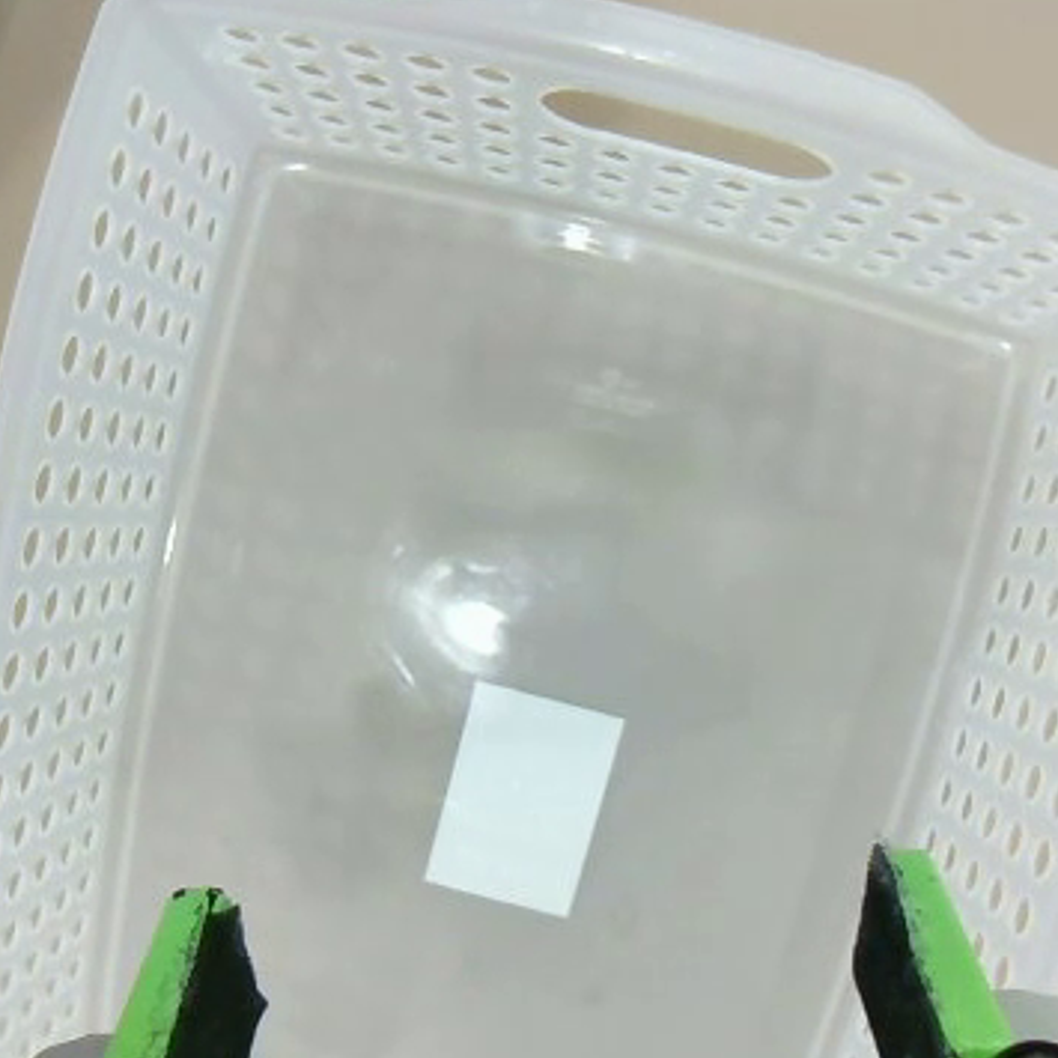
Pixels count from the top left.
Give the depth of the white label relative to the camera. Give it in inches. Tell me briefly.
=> Somewhere near 10.0 in.
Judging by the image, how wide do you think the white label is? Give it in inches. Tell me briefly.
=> The white label: about 1.4 in.
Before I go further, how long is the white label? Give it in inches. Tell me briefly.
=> It comes to about 2.0 in.
